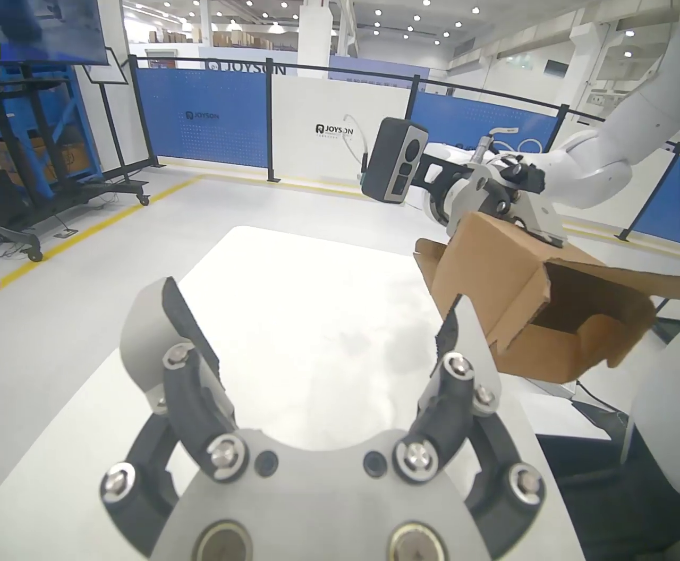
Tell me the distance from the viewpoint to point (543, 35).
approximately 3.5 metres
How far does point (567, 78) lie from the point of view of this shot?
approximately 3.3 metres
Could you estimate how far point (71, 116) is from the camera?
approximately 2.0 metres
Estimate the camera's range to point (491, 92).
approximately 2.4 metres
